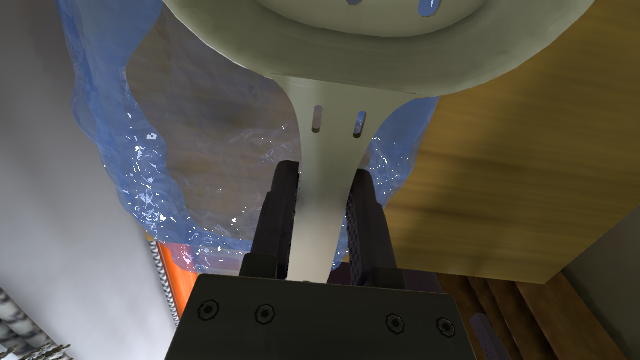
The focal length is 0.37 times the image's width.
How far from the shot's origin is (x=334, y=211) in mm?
122

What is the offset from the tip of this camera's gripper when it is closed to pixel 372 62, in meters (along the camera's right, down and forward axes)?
(0.017, -0.040, -0.040)

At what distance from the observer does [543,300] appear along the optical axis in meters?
0.453

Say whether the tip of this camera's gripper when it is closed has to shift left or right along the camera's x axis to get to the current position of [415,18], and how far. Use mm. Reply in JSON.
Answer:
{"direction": "right", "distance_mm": 32}

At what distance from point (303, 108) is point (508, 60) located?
0.209 feet

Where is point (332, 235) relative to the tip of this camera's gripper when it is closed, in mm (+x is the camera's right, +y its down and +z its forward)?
(5, 30, 4)

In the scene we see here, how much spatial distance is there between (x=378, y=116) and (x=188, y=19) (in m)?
0.063

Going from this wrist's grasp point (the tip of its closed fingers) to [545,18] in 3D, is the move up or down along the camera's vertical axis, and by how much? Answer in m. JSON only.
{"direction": "up", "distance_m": 0.045}

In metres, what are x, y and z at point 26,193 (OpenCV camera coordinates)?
(-0.297, 0.014, 0.261)

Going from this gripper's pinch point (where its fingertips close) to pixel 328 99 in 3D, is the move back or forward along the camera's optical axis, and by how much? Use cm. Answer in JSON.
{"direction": "back", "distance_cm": 4.6}

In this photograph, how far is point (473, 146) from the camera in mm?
186

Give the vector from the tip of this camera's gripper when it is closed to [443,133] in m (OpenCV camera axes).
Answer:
(0.085, -0.031, 0.050)

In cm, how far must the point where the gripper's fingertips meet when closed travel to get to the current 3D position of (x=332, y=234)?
3.0

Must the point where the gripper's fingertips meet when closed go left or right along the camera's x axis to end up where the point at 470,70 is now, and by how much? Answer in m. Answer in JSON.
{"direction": "right", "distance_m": 0.046}

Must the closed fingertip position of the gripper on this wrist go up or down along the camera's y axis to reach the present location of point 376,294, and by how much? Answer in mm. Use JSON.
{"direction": "down", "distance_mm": 32}

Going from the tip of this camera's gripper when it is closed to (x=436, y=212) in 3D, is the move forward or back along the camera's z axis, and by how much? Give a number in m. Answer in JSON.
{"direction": "forward", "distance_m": 0.094}

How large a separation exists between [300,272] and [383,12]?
14.1 cm

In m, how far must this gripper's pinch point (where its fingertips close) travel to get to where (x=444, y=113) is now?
0.101

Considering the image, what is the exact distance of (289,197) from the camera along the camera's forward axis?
105mm

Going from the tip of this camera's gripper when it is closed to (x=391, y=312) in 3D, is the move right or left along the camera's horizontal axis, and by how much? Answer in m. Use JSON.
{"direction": "right", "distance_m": 0.017}
